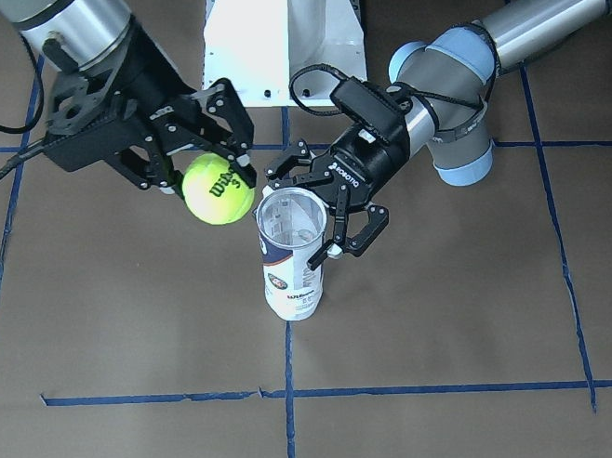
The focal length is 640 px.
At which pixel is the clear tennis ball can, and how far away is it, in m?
(291, 222), 0.772 m
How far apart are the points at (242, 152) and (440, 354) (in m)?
0.411
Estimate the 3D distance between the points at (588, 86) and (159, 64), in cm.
81.4
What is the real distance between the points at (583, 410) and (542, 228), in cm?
28.2
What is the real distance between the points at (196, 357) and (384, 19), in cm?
68.7
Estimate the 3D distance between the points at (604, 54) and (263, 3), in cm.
59.7
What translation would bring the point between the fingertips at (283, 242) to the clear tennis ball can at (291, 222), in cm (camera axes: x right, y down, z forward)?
0.6, -3.0, 5.2
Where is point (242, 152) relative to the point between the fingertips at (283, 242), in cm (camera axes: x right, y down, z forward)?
-2.8, -6.8, -12.6
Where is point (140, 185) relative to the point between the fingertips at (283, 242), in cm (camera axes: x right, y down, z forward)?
-12.6, -4.1, -11.0
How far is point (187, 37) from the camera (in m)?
1.080
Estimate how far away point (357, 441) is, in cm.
81.2
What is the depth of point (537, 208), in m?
0.971
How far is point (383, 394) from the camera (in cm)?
84.0
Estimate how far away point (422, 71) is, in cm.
71.9
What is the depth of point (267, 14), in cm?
95.7
